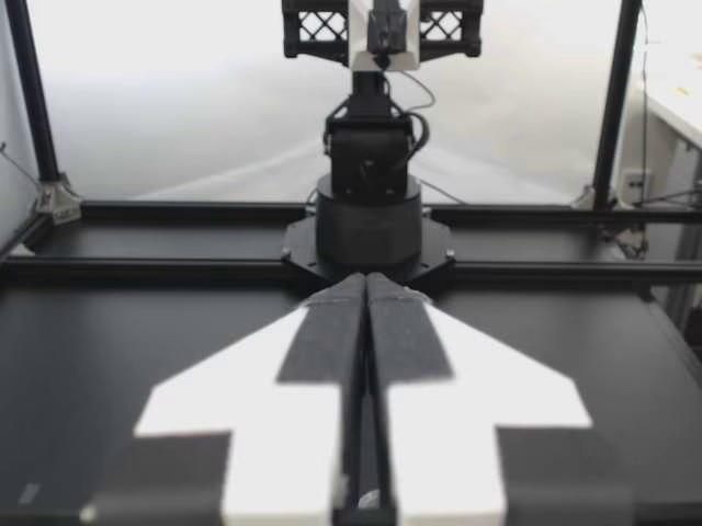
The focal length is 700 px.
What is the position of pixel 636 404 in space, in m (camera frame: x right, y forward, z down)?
(0.226, 0.600, 0.126)

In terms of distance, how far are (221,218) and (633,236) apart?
557 mm

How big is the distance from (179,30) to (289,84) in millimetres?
155

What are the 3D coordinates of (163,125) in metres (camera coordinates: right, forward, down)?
(-0.287, 0.963, -0.185)

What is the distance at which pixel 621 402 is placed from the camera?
60.2 cm

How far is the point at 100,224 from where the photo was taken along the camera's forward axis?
3.029 ft

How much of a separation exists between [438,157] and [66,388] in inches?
23.31

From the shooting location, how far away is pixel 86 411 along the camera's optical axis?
1.927 feet

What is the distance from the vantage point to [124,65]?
3.029 ft

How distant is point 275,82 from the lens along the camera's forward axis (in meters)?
0.940

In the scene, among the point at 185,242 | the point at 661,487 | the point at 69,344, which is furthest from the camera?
the point at 185,242

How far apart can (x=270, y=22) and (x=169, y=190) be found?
281mm

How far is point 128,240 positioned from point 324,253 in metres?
0.292

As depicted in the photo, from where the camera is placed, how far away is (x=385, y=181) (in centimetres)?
68.6

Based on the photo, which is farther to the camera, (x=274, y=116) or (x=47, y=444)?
(x=274, y=116)

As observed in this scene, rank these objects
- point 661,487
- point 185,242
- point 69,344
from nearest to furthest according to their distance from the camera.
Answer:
point 661,487 < point 69,344 < point 185,242

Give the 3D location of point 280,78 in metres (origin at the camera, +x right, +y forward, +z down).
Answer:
(-0.124, 0.937, -0.243)

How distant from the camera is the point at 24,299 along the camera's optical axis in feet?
2.458

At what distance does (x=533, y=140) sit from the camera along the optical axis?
38.99 inches

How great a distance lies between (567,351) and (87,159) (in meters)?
0.702

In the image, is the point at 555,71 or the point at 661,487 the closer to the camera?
the point at 661,487

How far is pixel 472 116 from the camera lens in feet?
3.201
